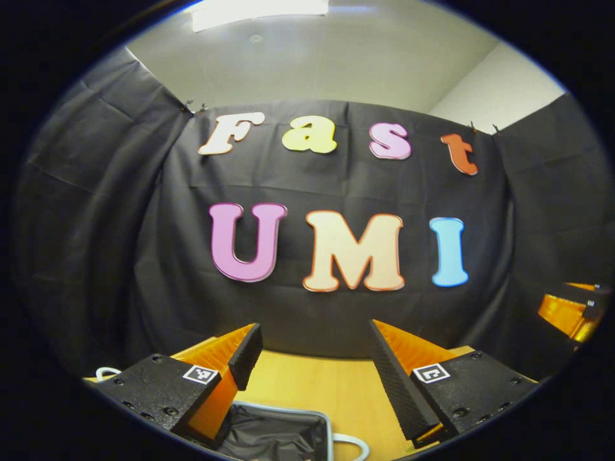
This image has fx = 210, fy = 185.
Prompt: how much further back is pixel x=410, y=254 compared to the table at x=316, y=384
A) 21.8cm
B) 13.7cm
Response: A) 21.8cm

Prompt: How far is pixel x=327, y=207 from where the picture was taken?
A) 184.5cm
B) 300.1cm
C) 69.8cm
D) 113.5cm
Response: C) 69.8cm

Prompt: Find the distance between pixel x=309, y=330 and the table at x=316, y=384.
A) 130.0cm
B) 73.6cm
C) 23.6cm
D) 41.7cm
Response: C) 23.6cm

Prompt: Say the depth of pixel x=333, y=159.
A) 136.4cm
B) 74.9cm
C) 248.5cm
Response: B) 74.9cm

Prompt: Is pixel x=309, y=330 nearer to the point the photo was taken from than pixel x=219, y=125?
A) No
B) Yes
Response: B) Yes

Prompt: Is pixel x=259, y=193 less than 100cm out from the lens?
A) No
B) Yes
Response: B) Yes

Prompt: How far is pixel x=221, y=186 located from pixel x=219, y=125?
A) 44.8cm
B) 26.4cm
C) 76.2cm
Response: A) 44.8cm

Prompt: Pixel x=221, y=186 — depth?
A) 152.2cm
B) 75.4cm
Response: B) 75.4cm

